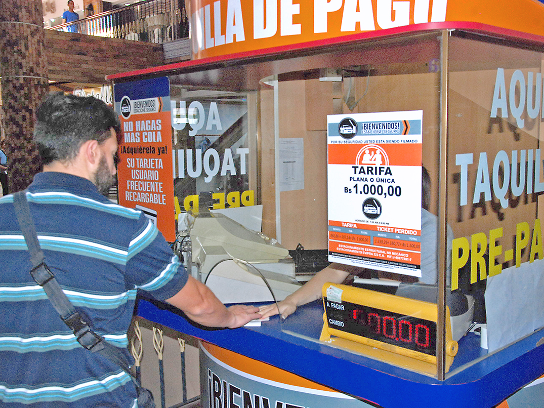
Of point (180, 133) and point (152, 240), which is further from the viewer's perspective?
point (180, 133)

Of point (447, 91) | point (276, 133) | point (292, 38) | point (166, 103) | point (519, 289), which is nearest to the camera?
point (447, 91)

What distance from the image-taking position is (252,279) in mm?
2189

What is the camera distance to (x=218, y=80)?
2.71 meters

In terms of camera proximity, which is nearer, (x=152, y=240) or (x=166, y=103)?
(x=152, y=240)

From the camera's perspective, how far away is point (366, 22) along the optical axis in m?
1.98

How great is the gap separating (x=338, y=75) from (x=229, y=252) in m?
1.20

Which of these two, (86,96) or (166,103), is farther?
(166,103)

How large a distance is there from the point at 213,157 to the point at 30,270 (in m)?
1.86

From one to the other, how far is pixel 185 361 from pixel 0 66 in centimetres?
385

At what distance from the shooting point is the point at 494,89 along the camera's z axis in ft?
5.60

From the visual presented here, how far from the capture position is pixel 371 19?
6.45 ft

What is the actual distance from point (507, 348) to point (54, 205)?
1.49 m

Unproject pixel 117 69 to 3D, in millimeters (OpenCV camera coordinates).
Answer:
(-2779, -2429, 9024)

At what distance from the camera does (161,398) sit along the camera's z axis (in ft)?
11.3

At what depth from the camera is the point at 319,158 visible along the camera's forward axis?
3.58 meters

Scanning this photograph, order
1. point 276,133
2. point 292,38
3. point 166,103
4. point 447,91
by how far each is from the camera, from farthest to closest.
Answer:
point 276,133 > point 166,103 > point 292,38 > point 447,91

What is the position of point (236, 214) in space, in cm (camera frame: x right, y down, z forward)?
(-22, 7, 313)

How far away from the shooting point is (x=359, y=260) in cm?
174

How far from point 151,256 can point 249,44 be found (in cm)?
125

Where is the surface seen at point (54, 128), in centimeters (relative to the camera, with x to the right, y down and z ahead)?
(-62, -22, 143)

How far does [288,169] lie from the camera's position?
11.5ft

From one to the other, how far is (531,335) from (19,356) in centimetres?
167
